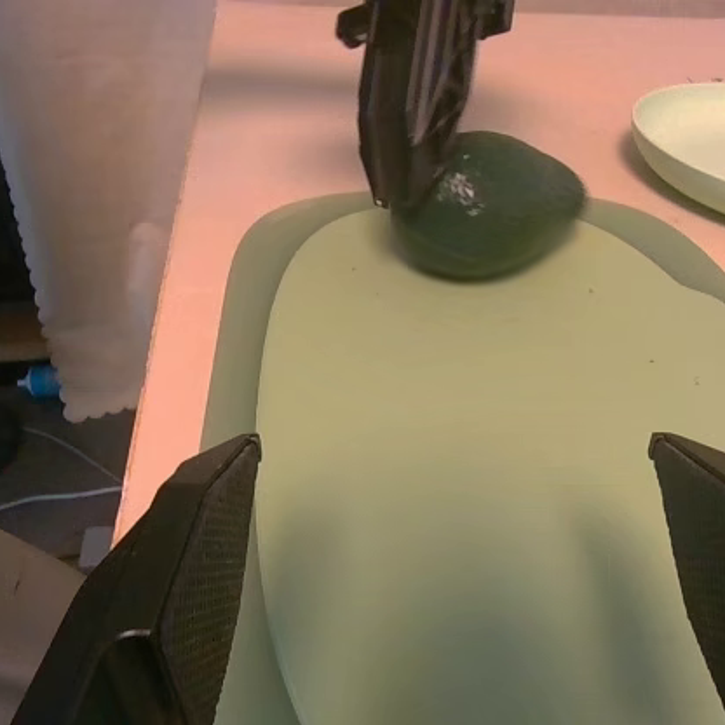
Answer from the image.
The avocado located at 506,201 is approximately 7 centimetres in width.
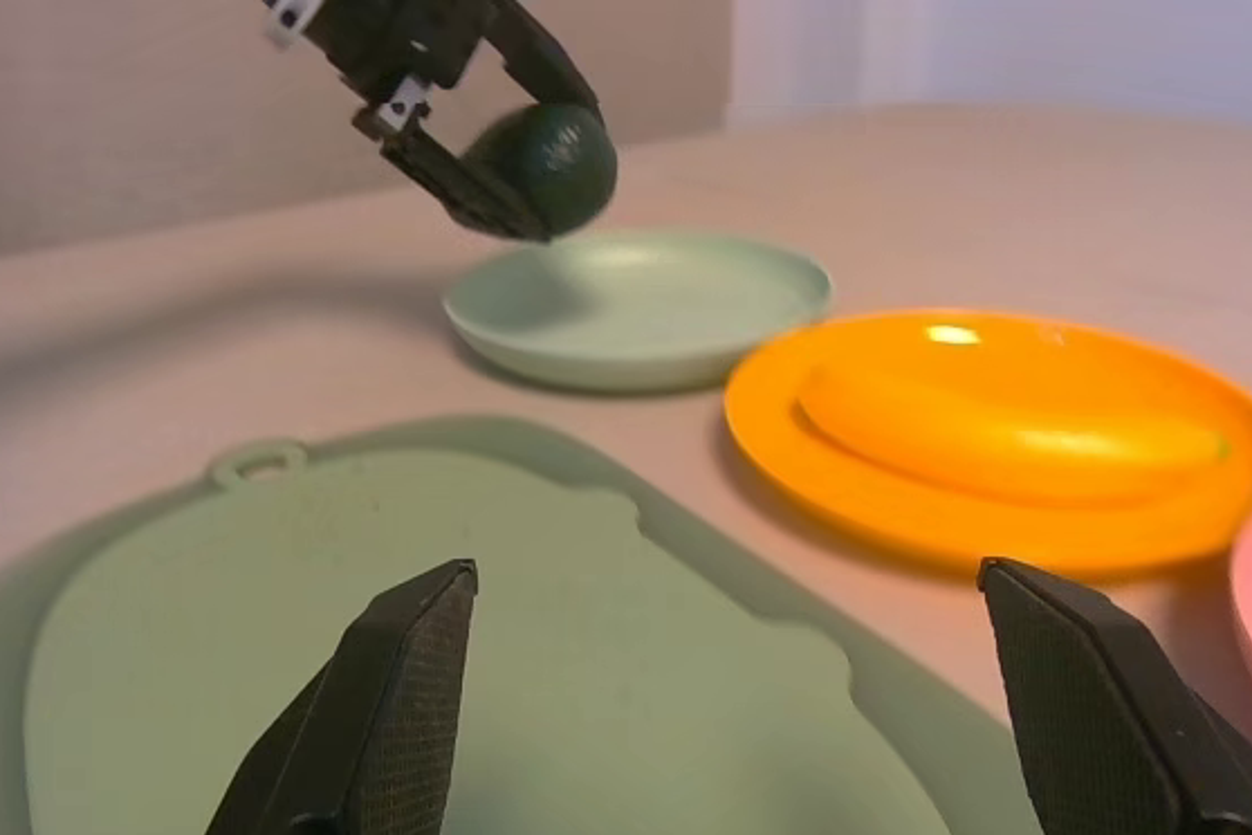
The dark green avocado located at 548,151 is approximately 6 centimetres in width.
